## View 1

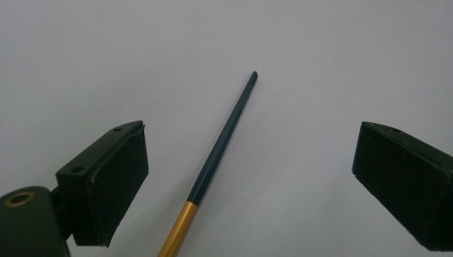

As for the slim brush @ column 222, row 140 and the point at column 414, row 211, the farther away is the slim brush @ column 222, row 140.
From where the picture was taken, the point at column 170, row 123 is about 0.160 meters away.
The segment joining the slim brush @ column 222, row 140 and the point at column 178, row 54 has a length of 0.084 meters.
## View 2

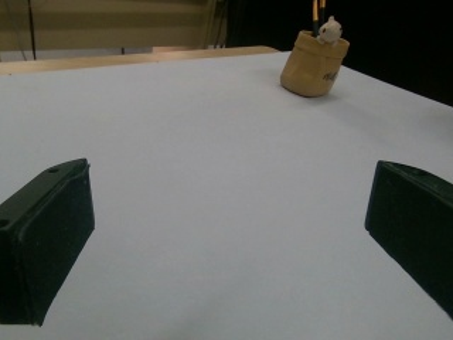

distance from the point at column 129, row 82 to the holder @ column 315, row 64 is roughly 0.253 meters
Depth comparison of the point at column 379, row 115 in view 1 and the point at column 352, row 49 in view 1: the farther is the point at column 352, row 49 in view 1.
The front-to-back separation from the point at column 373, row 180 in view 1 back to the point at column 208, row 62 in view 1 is 0.099 meters.
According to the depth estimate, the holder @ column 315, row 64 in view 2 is 0.436 meters from the camera.
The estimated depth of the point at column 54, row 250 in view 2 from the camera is 0.070 meters.
